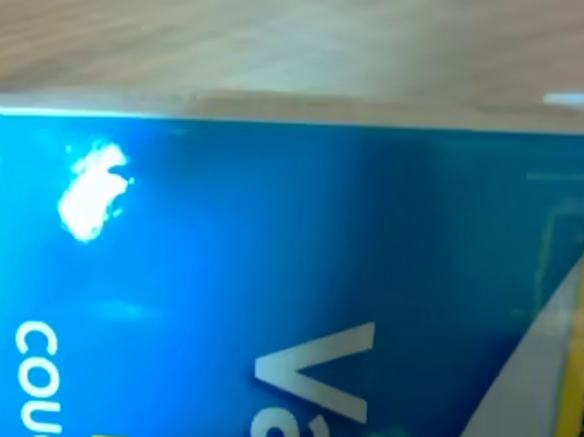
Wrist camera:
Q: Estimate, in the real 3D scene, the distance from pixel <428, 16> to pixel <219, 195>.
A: approx 210 mm
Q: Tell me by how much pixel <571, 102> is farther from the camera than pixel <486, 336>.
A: 181 mm behind.
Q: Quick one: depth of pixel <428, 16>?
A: It's 237 mm away.
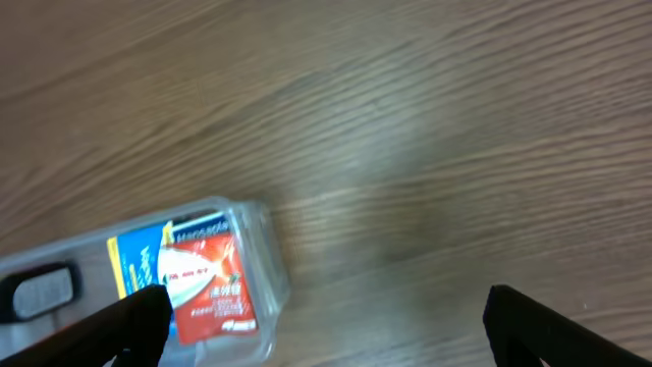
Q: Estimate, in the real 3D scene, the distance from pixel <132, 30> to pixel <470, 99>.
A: approx 368 mm
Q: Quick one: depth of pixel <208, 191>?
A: It's 361 mm away.
